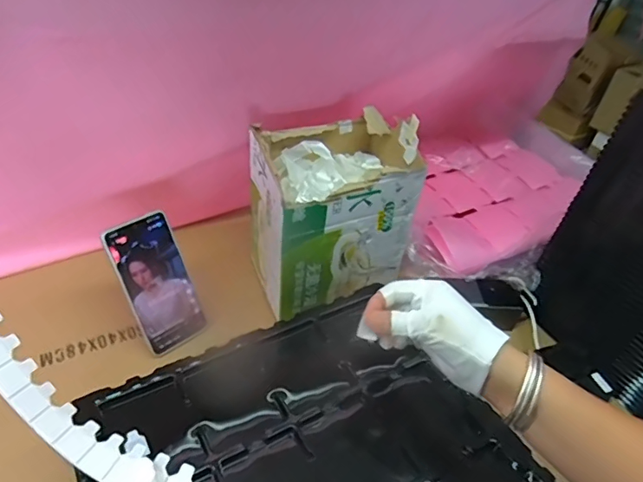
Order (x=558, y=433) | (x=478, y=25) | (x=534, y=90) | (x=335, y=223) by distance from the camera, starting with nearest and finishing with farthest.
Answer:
(x=558, y=433)
(x=335, y=223)
(x=478, y=25)
(x=534, y=90)

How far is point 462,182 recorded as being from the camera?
83.8 centimetres

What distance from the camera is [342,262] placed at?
62.1cm

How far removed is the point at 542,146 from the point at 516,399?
760mm

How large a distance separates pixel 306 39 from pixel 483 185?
385 mm

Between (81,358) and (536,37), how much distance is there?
86.1 cm

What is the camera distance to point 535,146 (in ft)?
3.37

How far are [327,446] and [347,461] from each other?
0.096 ft

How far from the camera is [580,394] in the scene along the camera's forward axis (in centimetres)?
39.5

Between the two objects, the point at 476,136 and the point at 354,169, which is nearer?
the point at 354,169

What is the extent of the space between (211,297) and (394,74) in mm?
507

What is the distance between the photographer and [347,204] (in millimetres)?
551

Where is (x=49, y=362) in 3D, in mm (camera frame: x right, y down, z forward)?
(-325, 146, 582)

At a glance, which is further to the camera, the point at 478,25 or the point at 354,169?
the point at 478,25

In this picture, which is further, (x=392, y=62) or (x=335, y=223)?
(x=392, y=62)

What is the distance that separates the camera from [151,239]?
582 mm

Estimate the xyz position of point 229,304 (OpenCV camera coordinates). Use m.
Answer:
(-0.158, 0.109, 0.833)

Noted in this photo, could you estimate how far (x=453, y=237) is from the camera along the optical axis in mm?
711

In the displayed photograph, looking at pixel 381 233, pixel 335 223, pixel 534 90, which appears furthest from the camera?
pixel 534 90

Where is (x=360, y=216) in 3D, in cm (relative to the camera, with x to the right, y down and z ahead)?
(4.7, -2.9, 57.6)

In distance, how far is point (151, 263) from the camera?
1.908ft

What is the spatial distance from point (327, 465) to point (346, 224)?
0.29 meters

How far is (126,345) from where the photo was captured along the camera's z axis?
61.4 centimetres
